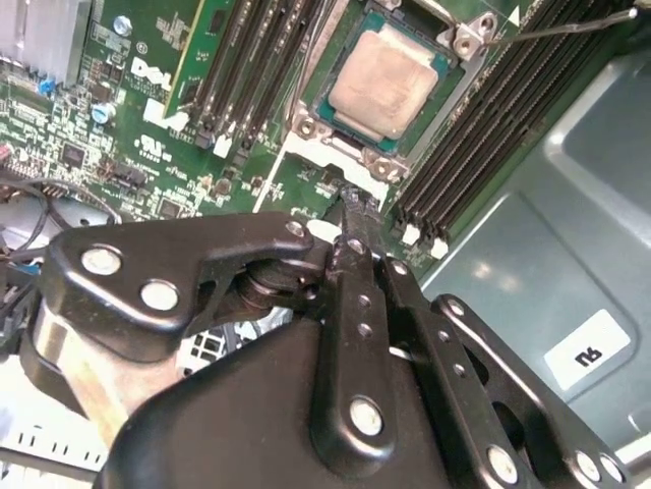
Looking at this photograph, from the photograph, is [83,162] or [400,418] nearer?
[400,418]

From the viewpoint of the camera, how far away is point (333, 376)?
0.067 m

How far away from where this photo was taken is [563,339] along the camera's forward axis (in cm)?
15.9

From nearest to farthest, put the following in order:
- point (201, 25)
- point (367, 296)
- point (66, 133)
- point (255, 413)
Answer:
1. point (255, 413)
2. point (367, 296)
3. point (201, 25)
4. point (66, 133)

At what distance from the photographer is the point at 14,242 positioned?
250 mm

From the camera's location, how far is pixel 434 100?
0.674 feet

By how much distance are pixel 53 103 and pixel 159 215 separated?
79 millimetres

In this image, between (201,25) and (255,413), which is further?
(201,25)

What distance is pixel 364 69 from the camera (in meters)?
0.190

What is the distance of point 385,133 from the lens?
20.7 cm

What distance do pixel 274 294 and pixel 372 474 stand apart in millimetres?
57

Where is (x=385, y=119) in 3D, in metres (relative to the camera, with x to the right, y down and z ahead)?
(0.031, -0.062, 0.203)

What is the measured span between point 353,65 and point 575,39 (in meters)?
0.105

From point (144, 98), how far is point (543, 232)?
0.686 ft

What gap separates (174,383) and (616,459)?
0.306 feet

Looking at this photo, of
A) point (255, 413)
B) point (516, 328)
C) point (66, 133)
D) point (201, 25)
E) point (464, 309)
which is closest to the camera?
point (255, 413)

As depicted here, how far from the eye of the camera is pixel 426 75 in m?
0.191

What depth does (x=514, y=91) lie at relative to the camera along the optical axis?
0.657ft

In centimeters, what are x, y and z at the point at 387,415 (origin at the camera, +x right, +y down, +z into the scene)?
(1.0, 2.7, 6.4)

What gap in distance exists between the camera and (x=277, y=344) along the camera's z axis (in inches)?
2.97

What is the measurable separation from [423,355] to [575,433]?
0.123 ft

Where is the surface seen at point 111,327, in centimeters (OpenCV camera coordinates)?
(-3.3, 1.3, 6.3)
